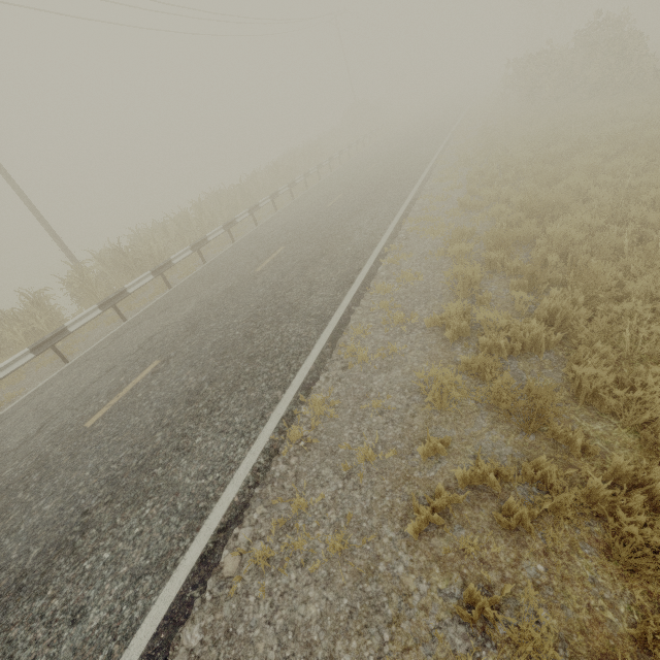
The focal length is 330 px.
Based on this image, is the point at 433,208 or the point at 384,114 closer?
the point at 433,208

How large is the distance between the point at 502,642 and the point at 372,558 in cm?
114

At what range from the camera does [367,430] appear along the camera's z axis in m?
4.43

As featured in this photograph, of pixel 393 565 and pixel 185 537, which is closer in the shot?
pixel 393 565

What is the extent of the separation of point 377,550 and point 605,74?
76.0 ft

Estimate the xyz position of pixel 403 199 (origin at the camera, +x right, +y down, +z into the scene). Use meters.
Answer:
(2.72, -4.82, 12.19)

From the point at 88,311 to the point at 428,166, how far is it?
14.8 meters

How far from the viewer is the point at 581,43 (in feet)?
58.5

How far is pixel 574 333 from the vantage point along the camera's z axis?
4770 millimetres

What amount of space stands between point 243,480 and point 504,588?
2935mm

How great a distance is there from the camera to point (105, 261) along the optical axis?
12.8m

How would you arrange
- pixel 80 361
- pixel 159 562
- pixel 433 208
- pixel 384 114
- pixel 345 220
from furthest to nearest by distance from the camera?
pixel 384 114 > pixel 345 220 > pixel 433 208 > pixel 80 361 > pixel 159 562

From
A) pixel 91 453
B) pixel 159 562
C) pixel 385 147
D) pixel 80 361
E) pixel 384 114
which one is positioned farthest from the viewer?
pixel 384 114

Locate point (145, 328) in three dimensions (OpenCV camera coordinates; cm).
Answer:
(-503, -4, 902)

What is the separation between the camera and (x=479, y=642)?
253cm

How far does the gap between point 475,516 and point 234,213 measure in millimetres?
19609

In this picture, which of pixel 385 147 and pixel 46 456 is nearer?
pixel 46 456

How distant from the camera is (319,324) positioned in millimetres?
6688

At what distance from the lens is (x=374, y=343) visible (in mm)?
5922

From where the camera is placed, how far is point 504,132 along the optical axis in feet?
54.6

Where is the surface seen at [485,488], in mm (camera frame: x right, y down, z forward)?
(1607, 1639, 3416)
